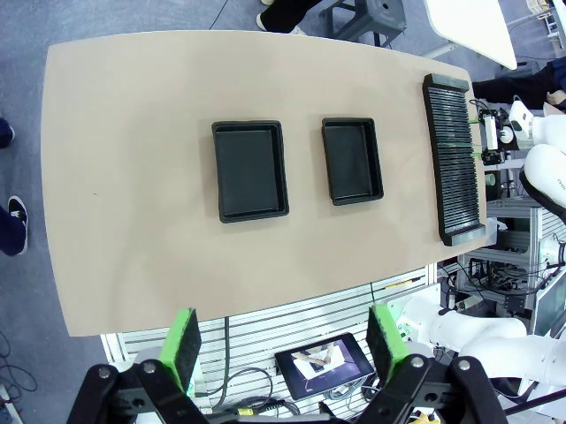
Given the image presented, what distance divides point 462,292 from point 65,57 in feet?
8.060

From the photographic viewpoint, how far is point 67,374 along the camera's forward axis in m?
1.218

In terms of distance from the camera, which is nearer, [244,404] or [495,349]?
[495,349]

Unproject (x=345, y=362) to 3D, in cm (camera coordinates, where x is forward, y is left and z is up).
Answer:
(80.4, -17.4, -40.6)

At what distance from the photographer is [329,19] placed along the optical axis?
62.80 inches

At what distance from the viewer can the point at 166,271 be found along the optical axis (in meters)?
0.577

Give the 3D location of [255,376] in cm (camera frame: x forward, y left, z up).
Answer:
(79.9, 7.5, -44.4)

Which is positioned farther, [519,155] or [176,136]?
[519,155]

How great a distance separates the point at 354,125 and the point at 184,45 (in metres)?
0.417

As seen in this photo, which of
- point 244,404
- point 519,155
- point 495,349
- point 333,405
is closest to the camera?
point 495,349

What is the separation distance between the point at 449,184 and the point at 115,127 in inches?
32.93

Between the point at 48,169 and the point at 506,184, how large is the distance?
3.079 metres

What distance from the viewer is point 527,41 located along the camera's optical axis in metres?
2.573

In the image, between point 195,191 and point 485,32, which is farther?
point 485,32

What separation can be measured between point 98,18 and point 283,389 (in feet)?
5.855

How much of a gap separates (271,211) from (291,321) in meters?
0.360

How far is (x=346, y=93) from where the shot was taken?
698mm

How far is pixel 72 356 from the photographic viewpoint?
123.1 cm

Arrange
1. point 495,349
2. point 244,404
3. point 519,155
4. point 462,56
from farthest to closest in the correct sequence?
point 519,155
point 462,56
point 244,404
point 495,349

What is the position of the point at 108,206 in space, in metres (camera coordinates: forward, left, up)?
(0.532, 0.324, 0.018)

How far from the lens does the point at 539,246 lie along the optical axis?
4.332ft

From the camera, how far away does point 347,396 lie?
34.93 inches

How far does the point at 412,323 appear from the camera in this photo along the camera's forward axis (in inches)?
35.40
